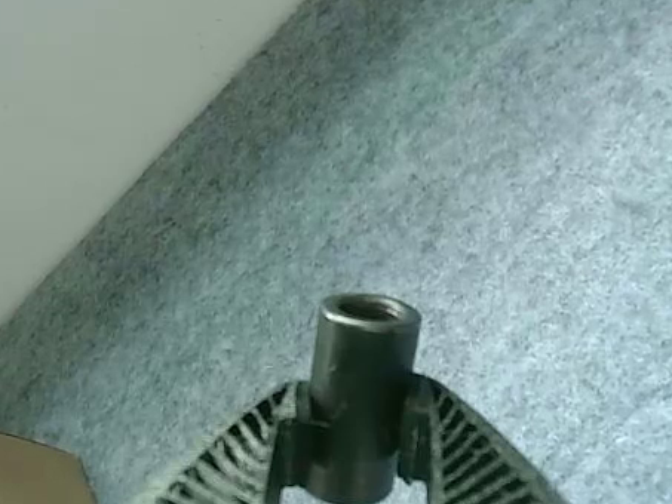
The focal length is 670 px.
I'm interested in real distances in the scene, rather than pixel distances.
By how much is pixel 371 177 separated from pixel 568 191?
92 millimetres

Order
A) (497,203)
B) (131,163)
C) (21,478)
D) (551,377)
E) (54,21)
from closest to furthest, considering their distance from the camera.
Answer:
(551,377)
(497,203)
(21,478)
(54,21)
(131,163)

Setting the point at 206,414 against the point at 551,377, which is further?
the point at 206,414

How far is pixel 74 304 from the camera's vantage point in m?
0.39

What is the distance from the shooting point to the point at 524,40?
0.28 metres

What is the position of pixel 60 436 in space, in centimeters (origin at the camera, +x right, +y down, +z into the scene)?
(-13.2, 8.9, 33.4)

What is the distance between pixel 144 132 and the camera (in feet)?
1.33

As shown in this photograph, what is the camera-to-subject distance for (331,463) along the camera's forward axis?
11.6 centimetres

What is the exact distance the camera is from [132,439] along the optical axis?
0.30 m

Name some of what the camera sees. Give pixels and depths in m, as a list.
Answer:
- pale wall (85, 79): 0.377 m
- dark sleeve (362, 389): 0.112 m

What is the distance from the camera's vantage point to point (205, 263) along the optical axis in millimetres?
333

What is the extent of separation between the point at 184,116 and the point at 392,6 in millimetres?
142

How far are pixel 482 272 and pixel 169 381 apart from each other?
0.504 feet

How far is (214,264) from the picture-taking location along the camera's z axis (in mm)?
328

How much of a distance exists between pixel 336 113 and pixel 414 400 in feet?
0.77

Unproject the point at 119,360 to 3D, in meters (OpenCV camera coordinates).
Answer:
(-0.104, 0.053, 0.335)

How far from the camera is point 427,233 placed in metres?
0.26

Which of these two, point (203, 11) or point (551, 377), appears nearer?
point (551, 377)
